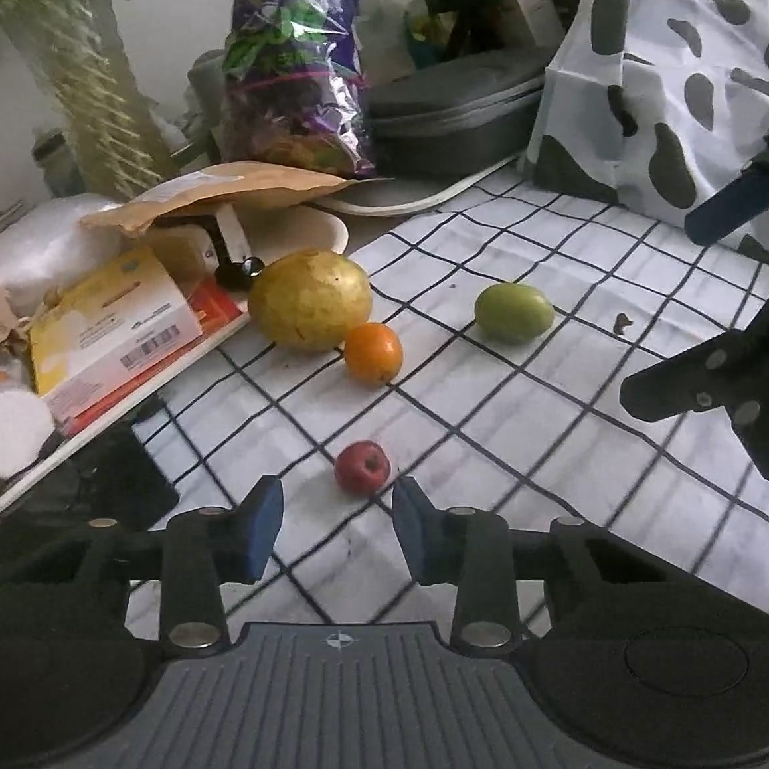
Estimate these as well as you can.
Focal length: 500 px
Hooking the checked cloth at (541, 437) and towing it leftward across the picture would take it which way, toward the centre or away from the centre?
toward the centre
To grab the green fruit at (512, 313) from the side while staying clear of the orange at (374, 352), approach from its left or right side, camera's view?
right
Would it be wrong to deny that the green fruit at (512, 313) is to the left of the big yellow fruit at (309, 299), from the camera's perspective?
no
With image rows numbered from the top starting at zero, is the row number of the small red fruit at (361, 467) smaller than that of the green fruit at (512, 313)?
no
